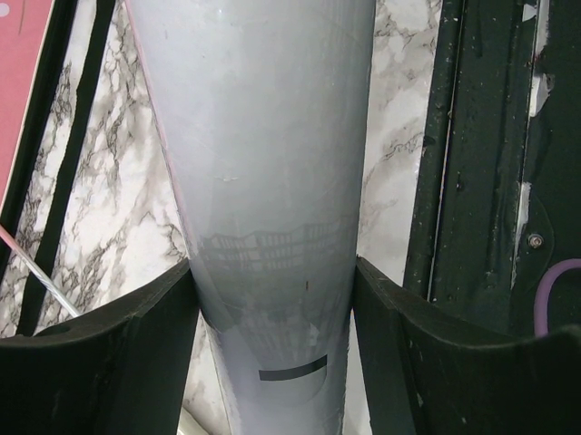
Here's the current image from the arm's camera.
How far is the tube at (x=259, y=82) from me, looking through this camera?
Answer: Approximately 3.1 inches
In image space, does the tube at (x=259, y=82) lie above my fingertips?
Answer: Yes
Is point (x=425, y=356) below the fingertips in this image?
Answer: Yes
